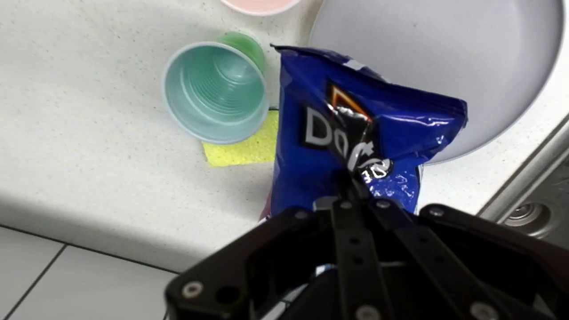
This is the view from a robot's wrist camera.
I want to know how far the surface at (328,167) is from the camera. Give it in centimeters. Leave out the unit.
16.4

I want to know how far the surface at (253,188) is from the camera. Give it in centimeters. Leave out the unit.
47.8

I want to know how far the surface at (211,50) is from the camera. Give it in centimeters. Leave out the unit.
33.7

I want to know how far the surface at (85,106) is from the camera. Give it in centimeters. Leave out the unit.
42.0

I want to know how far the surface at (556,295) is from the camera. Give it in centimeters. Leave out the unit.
8.7

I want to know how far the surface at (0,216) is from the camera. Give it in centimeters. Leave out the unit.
53.8

